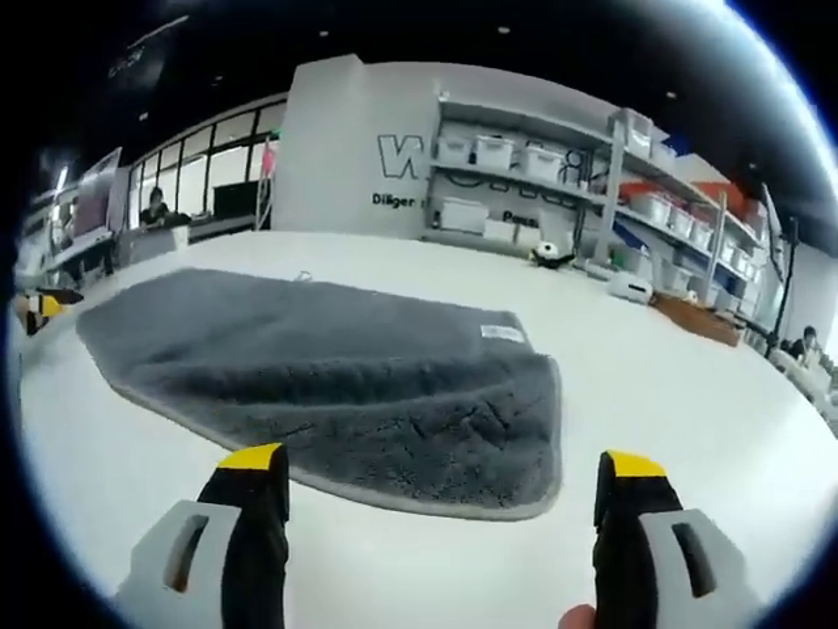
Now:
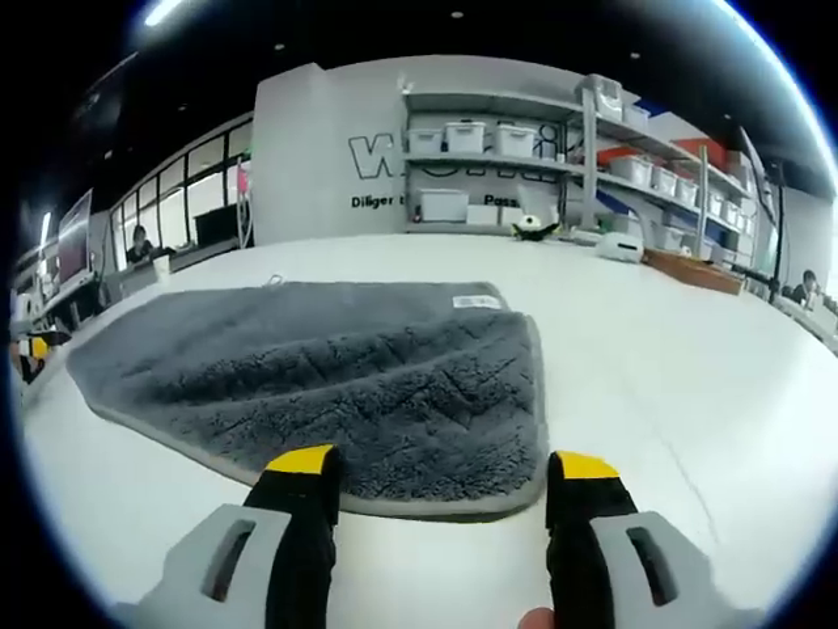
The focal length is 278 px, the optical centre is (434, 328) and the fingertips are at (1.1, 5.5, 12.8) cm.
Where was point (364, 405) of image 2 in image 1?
[419, 424]
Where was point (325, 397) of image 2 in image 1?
[382, 413]
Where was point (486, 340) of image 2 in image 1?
[520, 378]
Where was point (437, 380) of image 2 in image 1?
[481, 408]
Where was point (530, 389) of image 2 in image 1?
[553, 423]
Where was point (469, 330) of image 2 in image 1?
[506, 368]
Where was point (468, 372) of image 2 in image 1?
[505, 404]
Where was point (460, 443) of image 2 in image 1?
[496, 461]
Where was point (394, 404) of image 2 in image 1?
[445, 425]
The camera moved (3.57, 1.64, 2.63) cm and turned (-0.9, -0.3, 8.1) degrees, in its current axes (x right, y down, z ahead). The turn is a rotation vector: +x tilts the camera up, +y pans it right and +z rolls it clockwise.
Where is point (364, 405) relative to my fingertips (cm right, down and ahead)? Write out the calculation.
Same point in image 1: (419, 424)
Lens distortion: small
With the camera's turn undone = (419, 424) rotated by (0.9, 0.3, -8.1) degrees = (434, 420)
Disparity in x = 434 - 364 = 70 px
Pixels from centre = 434 - 434 = 0 px
Depth = (focal length × move right - pixels from centre × move ahead) / disparity = (278 × 3.57 - 0 × 2.63) / 70 = (992.46 - 0) / 70 = 992.46 / 70 = 14.2 cm
Right of the camera ≈ -3.7 cm
Down from the camera ≈ 4.2 cm
Offset = (right, down, depth) - fingertips = (-3.7, 4.2, 14.2) - (1.1, 5.5, 12.8) = (-4.8, -1.3, 1.4) cm
Would the fingertips close on that exact spot? maybe
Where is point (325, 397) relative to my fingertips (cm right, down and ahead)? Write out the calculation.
Same point in image 1: (382, 413)
Lens distortion: too large to triangulate
Depth by eye ≈ 13.9 cm
Right of the camera ≈ -5.9 cm
Down from the camera ≈ 3.8 cm
Offset = (right, down, depth) - fingertips = (-5.9, 3.8, 13.9) - (1.1, 5.5, 12.8) = (-7.0, -1.7, 1.1) cm
Would the fingertips close on that exact spot? no
